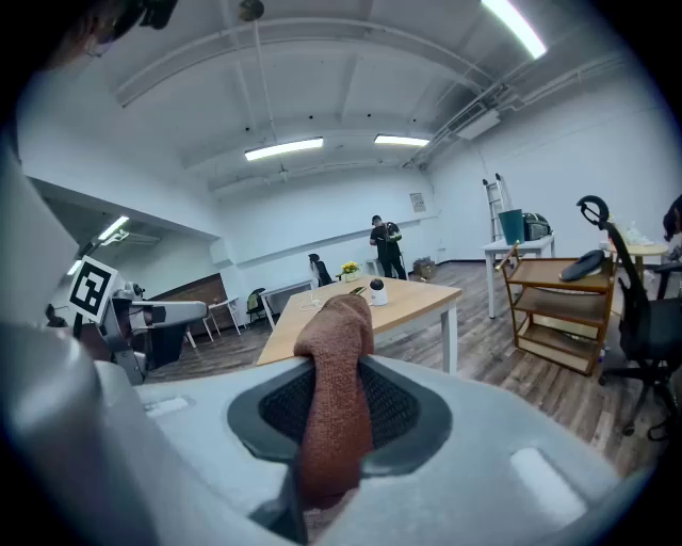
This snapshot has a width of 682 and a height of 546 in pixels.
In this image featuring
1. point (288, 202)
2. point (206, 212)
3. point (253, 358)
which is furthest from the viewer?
point (288, 202)

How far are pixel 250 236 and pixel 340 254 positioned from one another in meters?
2.099

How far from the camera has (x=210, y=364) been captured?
184.3 centimetres

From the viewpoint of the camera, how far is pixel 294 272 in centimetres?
360.0

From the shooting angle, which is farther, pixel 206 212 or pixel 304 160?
pixel 304 160

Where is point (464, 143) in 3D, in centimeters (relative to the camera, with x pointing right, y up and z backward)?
(281.7, 305.9, -258.3)

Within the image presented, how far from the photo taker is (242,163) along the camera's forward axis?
2.443m

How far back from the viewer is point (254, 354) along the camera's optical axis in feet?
6.537

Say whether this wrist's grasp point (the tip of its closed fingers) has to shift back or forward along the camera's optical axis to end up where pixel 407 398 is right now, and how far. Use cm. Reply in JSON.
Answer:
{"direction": "back", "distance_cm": 4.5}

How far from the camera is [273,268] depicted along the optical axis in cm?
349.8

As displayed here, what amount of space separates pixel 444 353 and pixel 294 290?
11.006 ft

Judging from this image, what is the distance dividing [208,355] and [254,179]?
3528mm

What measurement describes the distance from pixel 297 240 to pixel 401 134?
321.1cm

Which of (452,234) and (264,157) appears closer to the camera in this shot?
(264,157)

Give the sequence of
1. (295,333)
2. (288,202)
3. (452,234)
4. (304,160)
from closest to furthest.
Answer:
(295,333), (304,160), (288,202), (452,234)

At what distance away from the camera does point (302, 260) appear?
3.616 meters

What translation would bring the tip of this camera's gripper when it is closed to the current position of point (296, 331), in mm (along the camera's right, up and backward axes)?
(-185, -181, -527)

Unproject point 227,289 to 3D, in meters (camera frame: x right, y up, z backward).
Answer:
(-2.620, -0.337, -3.188)

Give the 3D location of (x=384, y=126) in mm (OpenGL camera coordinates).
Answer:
(785, 2837, -2382)

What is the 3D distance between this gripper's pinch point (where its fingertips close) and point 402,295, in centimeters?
67.2

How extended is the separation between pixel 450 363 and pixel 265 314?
12.328ft

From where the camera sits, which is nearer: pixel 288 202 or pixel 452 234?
pixel 288 202

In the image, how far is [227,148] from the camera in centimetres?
187.5

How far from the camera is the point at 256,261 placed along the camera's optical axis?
11.173ft

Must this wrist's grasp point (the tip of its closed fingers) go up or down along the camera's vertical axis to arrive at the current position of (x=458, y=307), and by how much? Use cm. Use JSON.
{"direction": "down", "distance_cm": 36.6}

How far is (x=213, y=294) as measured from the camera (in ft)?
10.219

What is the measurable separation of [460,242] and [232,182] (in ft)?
18.427
